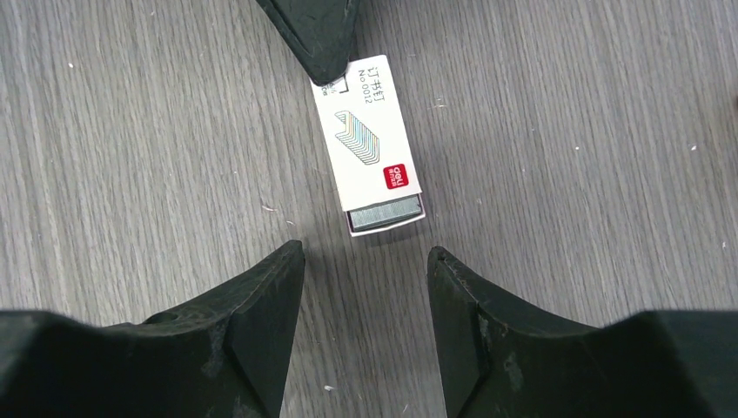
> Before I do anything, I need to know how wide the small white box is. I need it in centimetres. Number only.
3.0
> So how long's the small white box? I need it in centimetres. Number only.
6.3
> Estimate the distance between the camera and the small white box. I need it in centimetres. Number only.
14.2
